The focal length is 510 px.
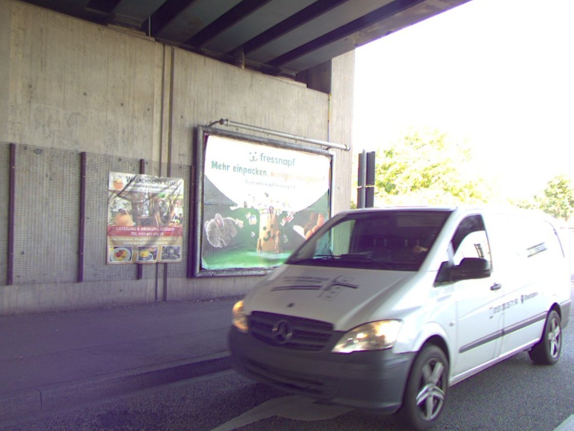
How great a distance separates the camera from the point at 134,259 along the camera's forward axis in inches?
335

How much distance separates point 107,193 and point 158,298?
2.02 metres

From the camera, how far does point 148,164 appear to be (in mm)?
8709

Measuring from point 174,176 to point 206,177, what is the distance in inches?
25.5

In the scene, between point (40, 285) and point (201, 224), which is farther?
point (201, 224)

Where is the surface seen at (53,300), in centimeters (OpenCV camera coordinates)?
(-359, 126, 753)

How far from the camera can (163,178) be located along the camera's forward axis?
8904mm

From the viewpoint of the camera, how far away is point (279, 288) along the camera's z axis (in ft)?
15.5

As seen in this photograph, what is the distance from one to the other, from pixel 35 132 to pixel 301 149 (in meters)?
5.59

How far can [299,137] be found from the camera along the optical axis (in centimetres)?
1057

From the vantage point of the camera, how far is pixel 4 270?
7037 mm

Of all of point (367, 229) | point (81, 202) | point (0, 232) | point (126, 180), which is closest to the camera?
point (367, 229)

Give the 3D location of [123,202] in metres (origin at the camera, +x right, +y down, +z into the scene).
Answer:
(-2.76, -0.21, 8.36)

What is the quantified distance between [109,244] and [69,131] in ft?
6.09

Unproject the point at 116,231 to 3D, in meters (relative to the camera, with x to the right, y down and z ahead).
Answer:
(-2.84, 0.26, 8.26)

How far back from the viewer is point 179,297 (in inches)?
358

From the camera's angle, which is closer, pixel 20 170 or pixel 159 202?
pixel 20 170

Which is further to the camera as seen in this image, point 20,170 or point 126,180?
point 126,180

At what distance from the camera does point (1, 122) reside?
7.05 meters

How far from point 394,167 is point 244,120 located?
53965 millimetres

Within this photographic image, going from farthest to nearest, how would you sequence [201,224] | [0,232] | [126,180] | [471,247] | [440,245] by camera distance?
[201,224] → [126,180] → [0,232] → [471,247] → [440,245]

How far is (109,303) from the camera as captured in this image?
8179 mm

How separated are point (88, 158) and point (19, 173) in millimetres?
1094
